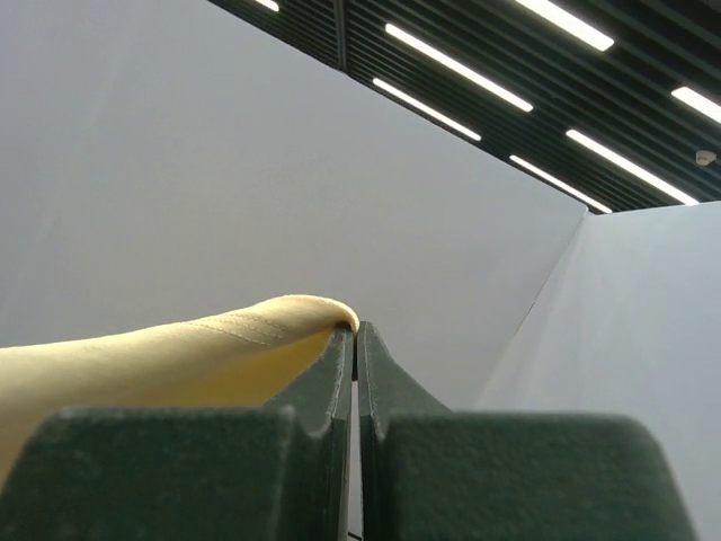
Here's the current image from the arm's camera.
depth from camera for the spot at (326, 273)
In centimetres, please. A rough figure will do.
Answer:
78
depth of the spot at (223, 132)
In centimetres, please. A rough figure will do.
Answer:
75
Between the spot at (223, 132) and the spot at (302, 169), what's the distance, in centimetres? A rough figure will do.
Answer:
15
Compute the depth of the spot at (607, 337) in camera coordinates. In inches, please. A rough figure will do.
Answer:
24
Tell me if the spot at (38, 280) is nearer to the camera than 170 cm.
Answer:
Yes.
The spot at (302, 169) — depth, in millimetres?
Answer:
761
